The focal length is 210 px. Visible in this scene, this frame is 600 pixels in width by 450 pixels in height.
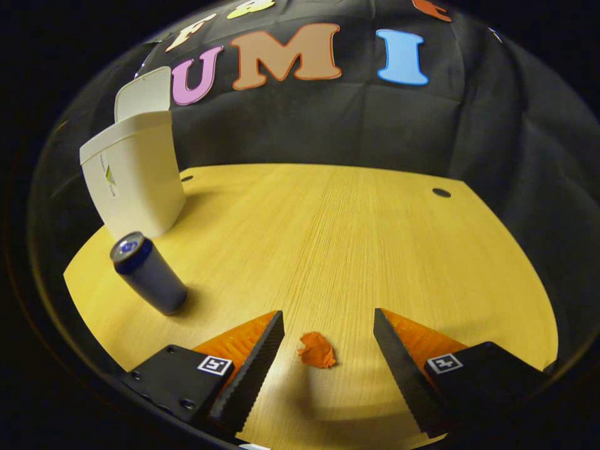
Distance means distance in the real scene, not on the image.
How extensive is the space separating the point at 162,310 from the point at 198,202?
13.38 inches

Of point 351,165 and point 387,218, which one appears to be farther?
point 351,165

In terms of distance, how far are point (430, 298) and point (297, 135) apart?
63.3 cm

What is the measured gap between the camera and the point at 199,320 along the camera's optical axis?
0.635 ft

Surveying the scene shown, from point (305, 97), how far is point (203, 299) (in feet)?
2.137

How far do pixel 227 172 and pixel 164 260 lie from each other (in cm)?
53.0

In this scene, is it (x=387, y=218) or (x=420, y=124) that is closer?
(x=387, y=218)

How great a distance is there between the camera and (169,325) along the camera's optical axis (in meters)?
0.184

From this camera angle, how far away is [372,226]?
336 mm

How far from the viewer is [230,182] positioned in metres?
0.561

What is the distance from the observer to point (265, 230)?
0.341m

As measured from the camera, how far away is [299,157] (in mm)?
675

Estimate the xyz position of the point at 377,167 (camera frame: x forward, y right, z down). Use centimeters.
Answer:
(62.8, 24.9, -22.2)

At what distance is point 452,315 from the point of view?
0.543 feet

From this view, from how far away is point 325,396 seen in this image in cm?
11.5

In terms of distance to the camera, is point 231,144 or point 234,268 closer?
point 234,268

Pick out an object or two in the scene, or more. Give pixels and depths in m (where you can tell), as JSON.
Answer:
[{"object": "pop can", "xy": [147, 273]}, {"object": "table", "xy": [368, 237], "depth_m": 0.309}, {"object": "crumpled paper", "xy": [316, 350], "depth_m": 0.156}, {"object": "white bin", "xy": [134, 175]}]

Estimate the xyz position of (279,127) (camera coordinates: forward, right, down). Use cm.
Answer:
(61.5, -7.6, -37.1)
